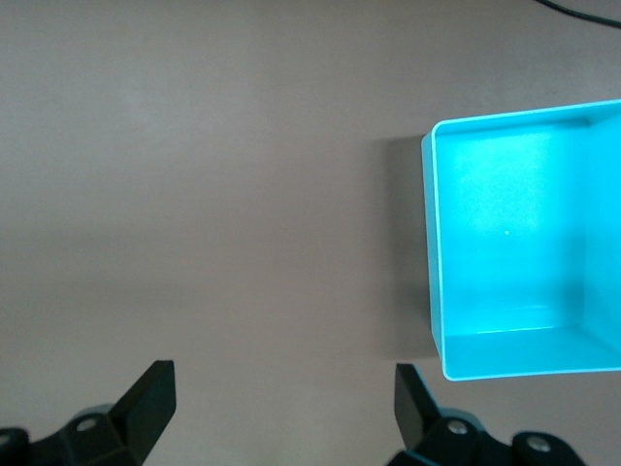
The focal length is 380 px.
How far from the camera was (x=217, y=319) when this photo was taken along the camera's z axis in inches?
23.19

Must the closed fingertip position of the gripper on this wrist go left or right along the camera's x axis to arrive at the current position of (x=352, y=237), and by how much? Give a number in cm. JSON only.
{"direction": "right", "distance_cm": 6.9}

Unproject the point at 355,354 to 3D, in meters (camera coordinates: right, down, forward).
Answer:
(0.067, 0.188, 0.586)

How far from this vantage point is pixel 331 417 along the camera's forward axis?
612mm

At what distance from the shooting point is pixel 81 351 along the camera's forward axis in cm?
61.8

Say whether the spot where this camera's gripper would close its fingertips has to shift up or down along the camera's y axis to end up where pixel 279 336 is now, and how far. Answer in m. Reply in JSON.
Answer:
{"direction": "down", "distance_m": 0.100}

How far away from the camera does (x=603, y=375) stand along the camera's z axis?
56.5cm

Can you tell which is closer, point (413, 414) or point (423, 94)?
point (413, 414)

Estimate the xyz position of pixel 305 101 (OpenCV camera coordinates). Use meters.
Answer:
(-0.011, -0.183, 0.514)

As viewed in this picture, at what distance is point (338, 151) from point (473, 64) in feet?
0.688

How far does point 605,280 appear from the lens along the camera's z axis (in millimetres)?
497

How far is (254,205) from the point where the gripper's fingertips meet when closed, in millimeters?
405

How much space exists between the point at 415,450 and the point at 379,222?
0.459 metres

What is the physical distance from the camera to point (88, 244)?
0.578 meters

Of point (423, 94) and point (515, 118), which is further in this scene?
point (423, 94)

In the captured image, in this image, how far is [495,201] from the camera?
52.6cm

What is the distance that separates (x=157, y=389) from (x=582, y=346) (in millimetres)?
571

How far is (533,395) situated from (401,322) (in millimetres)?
240

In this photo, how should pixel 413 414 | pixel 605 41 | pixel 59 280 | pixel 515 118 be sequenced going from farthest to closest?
pixel 59 280 → pixel 605 41 → pixel 515 118 → pixel 413 414

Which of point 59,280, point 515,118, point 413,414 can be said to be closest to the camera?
point 413,414

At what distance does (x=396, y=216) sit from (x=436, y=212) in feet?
0.339

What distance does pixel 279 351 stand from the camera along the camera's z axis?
0.594 meters

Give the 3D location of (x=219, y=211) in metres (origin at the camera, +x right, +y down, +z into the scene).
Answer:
(-0.137, -0.034, 0.554)

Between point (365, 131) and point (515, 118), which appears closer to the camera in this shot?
point (515, 118)

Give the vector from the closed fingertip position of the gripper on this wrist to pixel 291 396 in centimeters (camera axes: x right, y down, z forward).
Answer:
(-2.4, 20.4, 44.5)

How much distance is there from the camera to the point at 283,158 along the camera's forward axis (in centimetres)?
53.2

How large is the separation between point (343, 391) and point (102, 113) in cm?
55.8
